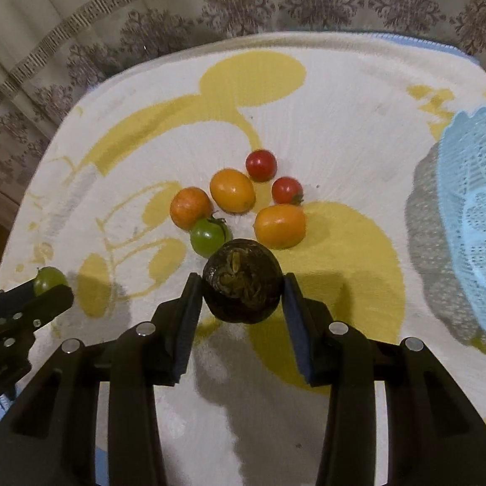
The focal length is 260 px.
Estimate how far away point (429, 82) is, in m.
0.217
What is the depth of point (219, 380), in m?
0.179
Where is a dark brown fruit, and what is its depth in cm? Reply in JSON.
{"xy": [243, 282], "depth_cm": 10.9}
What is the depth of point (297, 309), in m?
0.088
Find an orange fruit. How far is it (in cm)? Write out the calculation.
Location: (232, 190)
Edges: (215, 173), (250, 208)
Apparent size = √((250 - 215)² + (208 - 173)²) = 49 px
Real size ≈ 4.4 cm
Distance from the camera = focal length × real size / apparent size = 260 × 4.4 / 49 = 23.3 cm
